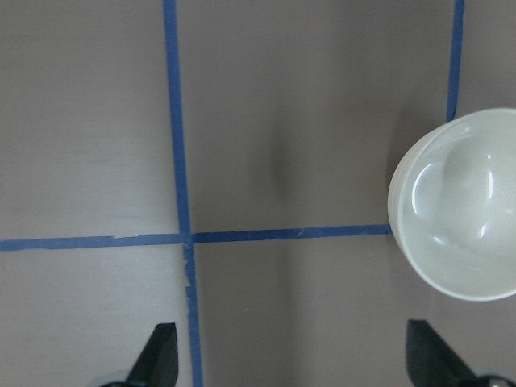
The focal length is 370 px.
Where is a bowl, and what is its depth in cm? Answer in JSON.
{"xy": [452, 199], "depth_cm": 35.1}
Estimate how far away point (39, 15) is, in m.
0.29
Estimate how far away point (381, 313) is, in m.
0.37
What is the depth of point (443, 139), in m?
0.33
